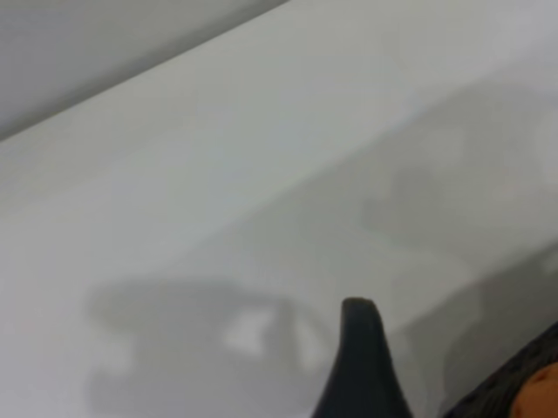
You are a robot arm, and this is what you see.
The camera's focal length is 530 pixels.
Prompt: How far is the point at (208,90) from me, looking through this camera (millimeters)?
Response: About 397 millimeters.

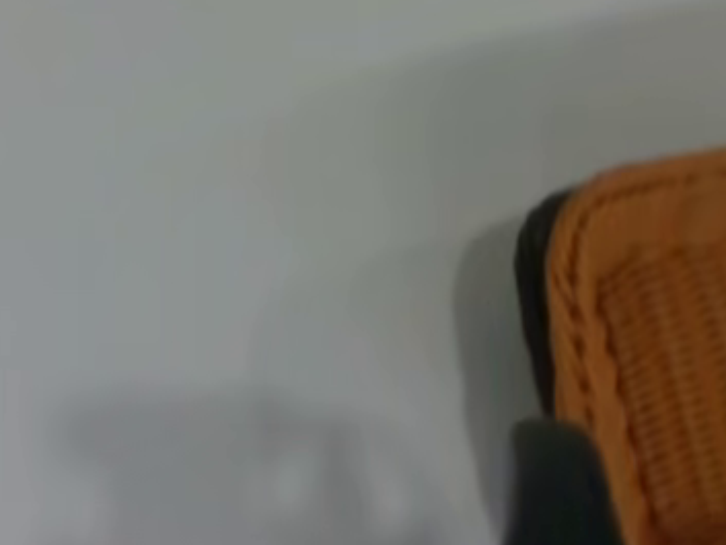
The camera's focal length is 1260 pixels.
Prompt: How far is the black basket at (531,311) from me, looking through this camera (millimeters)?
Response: About 570 millimeters.

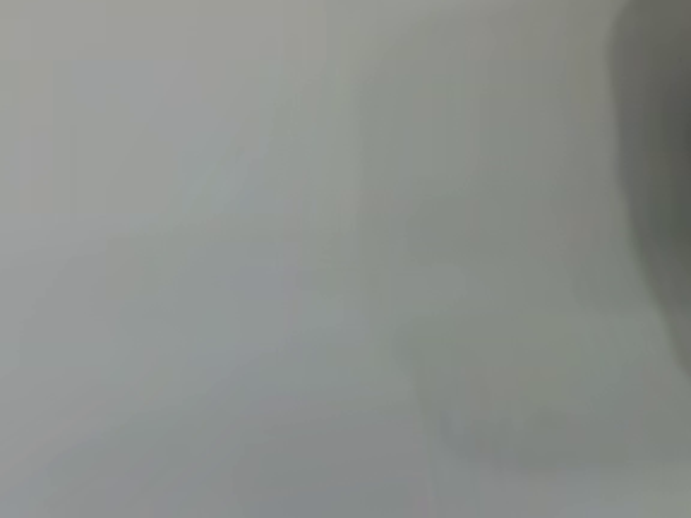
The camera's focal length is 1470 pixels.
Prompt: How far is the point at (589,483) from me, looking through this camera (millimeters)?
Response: About 495 millimeters.

